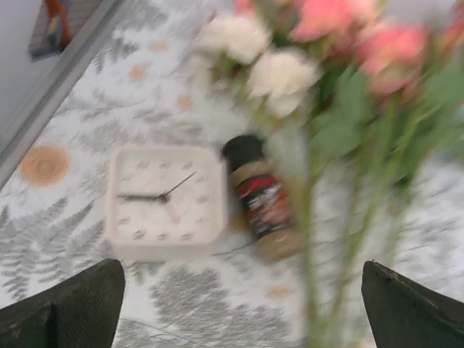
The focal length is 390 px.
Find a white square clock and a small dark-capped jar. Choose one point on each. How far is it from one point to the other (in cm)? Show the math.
White square clock: at (165, 202), depth ~ 29.8 cm
Small dark-capped jar: at (262, 200), depth ~ 30.5 cm
Gap in the image plane ~ 7.5 cm
Depth gap = 30.5 - 29.8 = 0.7 cm
Straight-line distance = sqrt(gap in the image plane**2 + depth gap**2) = sqrt(7.5**2 + 0.7**2) = 7.5 cm
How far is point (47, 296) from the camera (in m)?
0.106
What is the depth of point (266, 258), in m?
0.302
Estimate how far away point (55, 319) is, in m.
0.096
